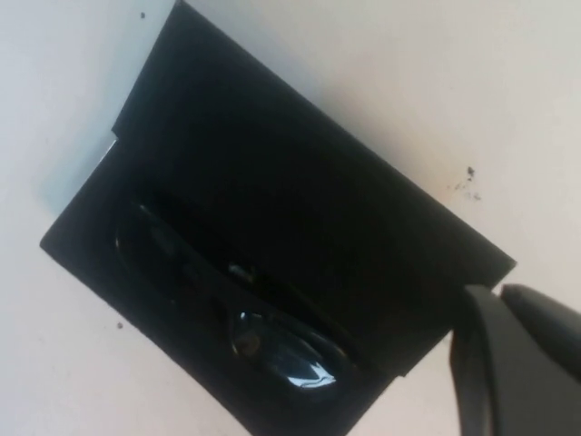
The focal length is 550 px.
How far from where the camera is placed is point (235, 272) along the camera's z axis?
0.256 metres

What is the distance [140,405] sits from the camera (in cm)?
29.8

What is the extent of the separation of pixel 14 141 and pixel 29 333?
4.33 inches

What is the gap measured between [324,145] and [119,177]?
4.01 inches

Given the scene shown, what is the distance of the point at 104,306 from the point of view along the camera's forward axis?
0.304 meters

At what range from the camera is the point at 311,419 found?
246 millimetres

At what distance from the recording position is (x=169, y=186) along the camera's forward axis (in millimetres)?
263

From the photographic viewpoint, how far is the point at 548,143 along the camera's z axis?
0.259 meters

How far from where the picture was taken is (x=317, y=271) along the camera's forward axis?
24.6cm

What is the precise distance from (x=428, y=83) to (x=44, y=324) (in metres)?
0.244

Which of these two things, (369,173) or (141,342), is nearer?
(369,173)

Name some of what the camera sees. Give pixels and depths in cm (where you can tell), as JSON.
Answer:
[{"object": "glasses", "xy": [272, 350]}, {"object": "case", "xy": [300, 227], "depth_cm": 24.7}]

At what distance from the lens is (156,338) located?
261 millimetres

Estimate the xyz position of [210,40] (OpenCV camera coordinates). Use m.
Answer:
(-0.036, -0.087, 0.256)

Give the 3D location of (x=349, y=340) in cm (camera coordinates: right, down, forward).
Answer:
(2.7, 4.9, 24.3)

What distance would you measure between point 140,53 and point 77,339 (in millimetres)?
161

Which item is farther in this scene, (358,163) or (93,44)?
(93,44)
